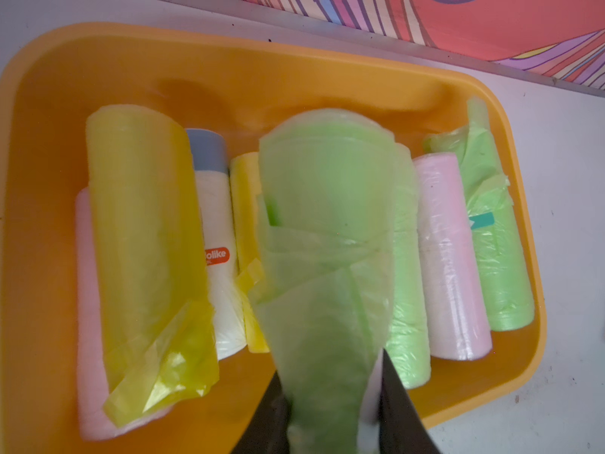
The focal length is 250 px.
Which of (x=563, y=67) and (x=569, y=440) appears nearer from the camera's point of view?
(x=569, y=440)

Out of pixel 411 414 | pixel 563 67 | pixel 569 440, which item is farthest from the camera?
pixel 563 67

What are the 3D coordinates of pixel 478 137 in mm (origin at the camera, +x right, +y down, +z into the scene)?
(135, -64, 181)

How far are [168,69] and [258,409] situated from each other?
7.56 inches

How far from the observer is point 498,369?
0.637 feet

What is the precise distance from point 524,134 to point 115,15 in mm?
471

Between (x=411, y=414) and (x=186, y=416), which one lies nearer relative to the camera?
(x=411, y=414)

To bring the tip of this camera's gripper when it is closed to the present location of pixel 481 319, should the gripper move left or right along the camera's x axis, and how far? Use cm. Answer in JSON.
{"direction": "right", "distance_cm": 11.0}

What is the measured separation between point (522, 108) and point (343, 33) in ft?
0.869

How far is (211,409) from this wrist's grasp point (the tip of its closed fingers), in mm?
143

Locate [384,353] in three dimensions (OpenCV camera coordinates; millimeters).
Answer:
(29, 41, 86)

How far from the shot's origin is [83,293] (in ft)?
0.525

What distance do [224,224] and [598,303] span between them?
1.589 ft

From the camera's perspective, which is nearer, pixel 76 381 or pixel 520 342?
pixel 76 381

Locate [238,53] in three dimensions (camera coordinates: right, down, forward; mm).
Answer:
(-40, -106, 168)

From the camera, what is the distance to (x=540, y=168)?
316 millimetres

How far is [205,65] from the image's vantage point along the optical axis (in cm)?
17.5

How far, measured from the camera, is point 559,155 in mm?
327

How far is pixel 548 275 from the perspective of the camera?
29.5cm

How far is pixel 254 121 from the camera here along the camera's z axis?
0.226 m

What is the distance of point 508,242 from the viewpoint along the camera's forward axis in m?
0.174

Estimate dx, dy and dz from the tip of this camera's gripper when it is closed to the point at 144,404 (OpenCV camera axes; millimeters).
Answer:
(-77, 22, 22)

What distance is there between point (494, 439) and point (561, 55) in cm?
48.9

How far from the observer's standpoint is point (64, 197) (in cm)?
16.6

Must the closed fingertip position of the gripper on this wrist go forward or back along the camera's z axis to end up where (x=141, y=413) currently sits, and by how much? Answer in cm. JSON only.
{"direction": "forward", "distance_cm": 2.2}

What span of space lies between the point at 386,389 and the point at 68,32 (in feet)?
0.717

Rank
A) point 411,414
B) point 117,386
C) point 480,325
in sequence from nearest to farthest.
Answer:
point 411,414 < point 117,386 < point 480,325
